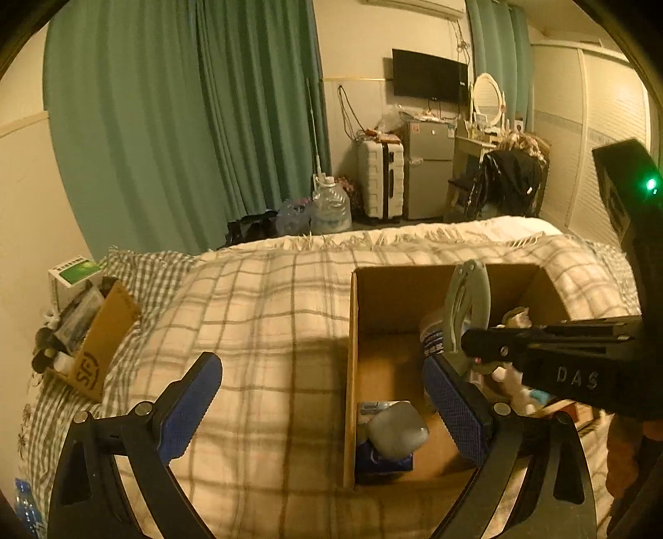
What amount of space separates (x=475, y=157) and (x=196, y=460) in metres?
2.279

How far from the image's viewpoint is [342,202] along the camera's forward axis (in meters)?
1.549

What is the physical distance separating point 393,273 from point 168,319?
288 mm

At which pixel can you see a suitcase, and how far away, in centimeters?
[378,178], 166.9 centimeters

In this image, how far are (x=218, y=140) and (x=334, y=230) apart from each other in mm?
1223

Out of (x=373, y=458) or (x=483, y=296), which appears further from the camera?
(x=373, y=458)

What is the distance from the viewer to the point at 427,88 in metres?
1.524

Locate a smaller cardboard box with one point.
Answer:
(100,344)

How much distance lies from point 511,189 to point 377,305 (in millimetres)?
1308

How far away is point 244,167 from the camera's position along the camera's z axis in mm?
1938

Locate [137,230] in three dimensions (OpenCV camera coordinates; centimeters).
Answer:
(-73.9, -21.3, 81.4)

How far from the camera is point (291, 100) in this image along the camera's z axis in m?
1.665

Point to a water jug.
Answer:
[332,207]

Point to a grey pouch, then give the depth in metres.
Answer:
(397, 429), 0.179 metres

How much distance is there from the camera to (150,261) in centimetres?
45.2

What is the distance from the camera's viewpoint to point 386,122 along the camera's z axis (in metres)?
1.689

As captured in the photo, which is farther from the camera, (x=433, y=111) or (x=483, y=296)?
(x=433, y=111)

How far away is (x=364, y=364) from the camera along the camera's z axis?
27.0 centimetres

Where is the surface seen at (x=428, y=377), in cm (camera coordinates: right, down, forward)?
(4.9, 4.3, 10.5)

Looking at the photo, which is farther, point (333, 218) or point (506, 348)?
point (333, 218)

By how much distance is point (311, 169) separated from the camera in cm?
202.8
